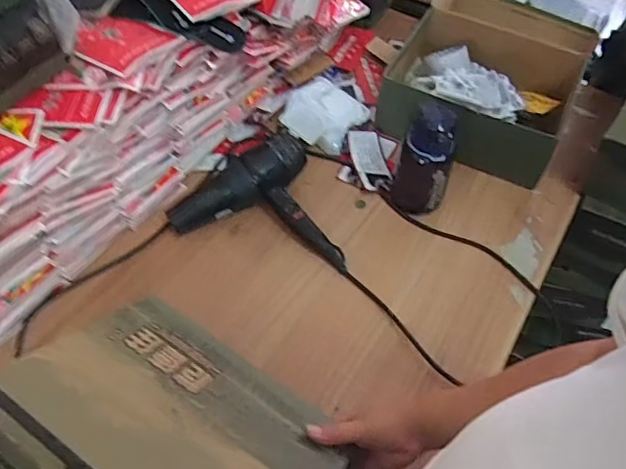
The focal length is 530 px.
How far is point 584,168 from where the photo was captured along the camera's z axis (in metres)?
1.04

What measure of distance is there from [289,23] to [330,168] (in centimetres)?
26.9

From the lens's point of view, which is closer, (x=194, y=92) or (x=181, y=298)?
(x=181, y=298)

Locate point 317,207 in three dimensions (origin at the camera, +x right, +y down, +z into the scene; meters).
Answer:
(0.009, -0.045, 0.888)

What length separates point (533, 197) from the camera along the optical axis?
0.93 metres

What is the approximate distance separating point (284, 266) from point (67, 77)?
39.9cm

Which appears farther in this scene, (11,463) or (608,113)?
(608,113)

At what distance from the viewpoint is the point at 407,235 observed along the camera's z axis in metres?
0.87

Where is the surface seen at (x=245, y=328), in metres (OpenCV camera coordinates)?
(-0.095, 0.132, 0.756)

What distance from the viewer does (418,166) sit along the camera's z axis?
2.707ft

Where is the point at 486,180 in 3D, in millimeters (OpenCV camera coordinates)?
(313, -98, 938)

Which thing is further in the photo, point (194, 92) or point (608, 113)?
point (608, 113)

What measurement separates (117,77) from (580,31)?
101.5cm

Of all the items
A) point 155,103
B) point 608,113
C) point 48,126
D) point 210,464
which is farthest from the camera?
point 608,113

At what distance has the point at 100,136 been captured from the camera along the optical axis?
2.392 feet

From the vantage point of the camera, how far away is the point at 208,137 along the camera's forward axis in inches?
37.27

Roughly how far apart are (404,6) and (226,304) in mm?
1075

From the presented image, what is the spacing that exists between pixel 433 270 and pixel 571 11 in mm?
1690

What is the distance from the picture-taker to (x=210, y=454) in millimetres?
506

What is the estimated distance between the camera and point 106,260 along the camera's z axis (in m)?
0.84

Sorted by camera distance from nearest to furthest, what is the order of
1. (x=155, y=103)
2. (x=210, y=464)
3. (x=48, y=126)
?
(x=210, y=464) → (x=48, y=126) → (x=155, y=103)

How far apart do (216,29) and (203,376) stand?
509 millimetres

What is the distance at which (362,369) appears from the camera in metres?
0.73
